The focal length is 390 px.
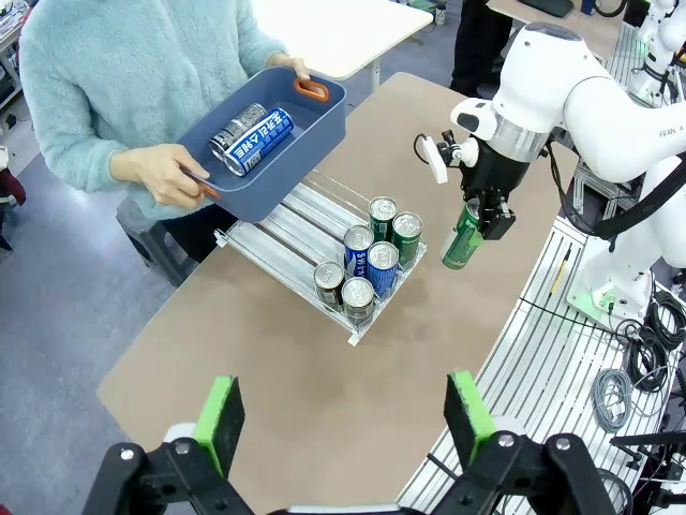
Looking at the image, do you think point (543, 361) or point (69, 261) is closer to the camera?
point (543, 361)

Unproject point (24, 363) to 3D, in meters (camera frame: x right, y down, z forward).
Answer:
(-1.788, 0.574, 1.566)

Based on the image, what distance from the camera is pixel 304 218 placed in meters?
0.835

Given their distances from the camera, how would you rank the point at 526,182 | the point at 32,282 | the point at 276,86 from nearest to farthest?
1. the point at 276,86
2. the point at 526,182
3. the point at 32,282

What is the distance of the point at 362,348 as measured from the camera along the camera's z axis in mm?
700

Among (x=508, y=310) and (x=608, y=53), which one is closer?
(x=508, y=310)

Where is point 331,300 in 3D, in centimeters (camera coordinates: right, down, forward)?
(-2.1, 7.1, 66.9)

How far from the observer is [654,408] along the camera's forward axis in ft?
2.270

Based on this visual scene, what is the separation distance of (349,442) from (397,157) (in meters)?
0.645

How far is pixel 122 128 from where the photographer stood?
0.590 meters

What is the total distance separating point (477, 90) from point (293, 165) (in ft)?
7.170

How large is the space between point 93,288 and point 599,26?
9.503 feet

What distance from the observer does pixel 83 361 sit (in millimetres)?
1582

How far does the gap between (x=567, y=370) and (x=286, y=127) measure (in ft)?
2.646

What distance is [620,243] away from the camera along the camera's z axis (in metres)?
0.707

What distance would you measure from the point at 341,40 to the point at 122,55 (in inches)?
34.86

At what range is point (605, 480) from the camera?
0.633m

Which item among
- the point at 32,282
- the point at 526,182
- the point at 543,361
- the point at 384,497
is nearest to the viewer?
the point at 384,497

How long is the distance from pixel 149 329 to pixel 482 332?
0.678 meters

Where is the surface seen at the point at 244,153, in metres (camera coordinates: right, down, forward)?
(-0.163, -0.176, 0.608)

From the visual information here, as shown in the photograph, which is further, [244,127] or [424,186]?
[424,186]

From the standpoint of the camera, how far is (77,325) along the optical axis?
1674 millimetres

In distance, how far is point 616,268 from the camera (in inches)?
29.26
